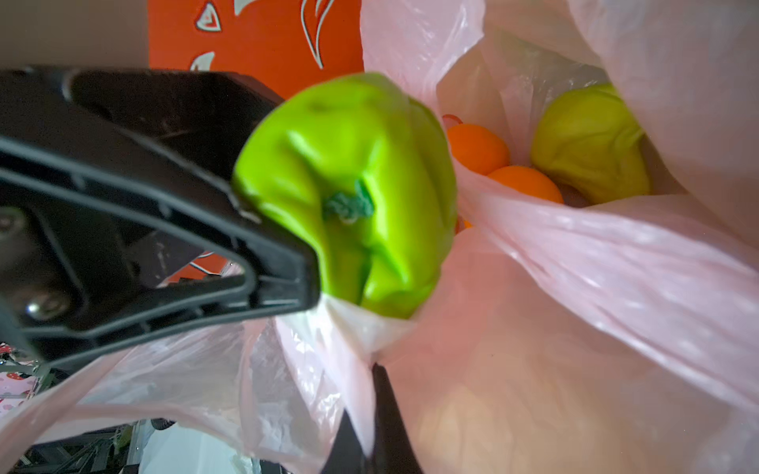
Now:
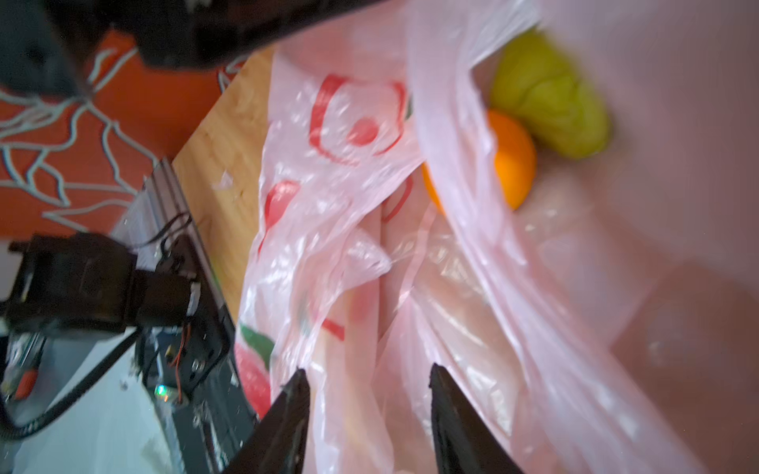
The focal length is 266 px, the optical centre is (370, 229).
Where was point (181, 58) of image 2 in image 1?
moved
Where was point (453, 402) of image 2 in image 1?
on the gripper
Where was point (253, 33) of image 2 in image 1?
moved
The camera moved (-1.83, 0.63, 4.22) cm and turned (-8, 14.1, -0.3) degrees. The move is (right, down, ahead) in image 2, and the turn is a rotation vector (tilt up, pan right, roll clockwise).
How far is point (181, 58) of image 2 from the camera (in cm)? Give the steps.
In image 1: it moved, so can't triangulate
Depth by eye ≈ 7.7 cm
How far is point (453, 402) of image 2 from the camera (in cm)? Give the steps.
In image 1: it moves with the camera, so can't triangulate
Depth by eye ≈ 7.3 cm
